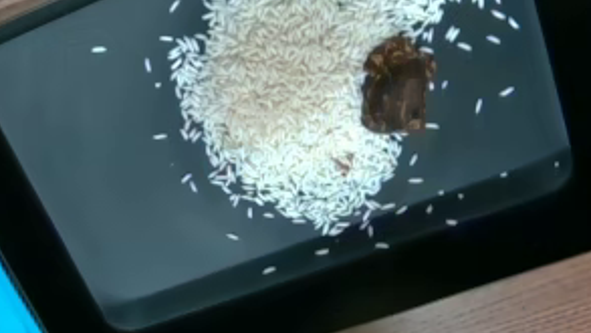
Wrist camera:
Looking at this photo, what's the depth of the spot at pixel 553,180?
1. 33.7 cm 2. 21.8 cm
1
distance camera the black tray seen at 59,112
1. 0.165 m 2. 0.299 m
2
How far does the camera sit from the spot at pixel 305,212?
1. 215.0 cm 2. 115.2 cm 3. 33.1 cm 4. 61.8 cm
3
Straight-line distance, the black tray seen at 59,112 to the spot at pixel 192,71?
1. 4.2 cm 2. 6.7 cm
2
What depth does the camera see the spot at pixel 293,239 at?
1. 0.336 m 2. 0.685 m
1
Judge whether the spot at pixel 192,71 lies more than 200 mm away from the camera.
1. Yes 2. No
1
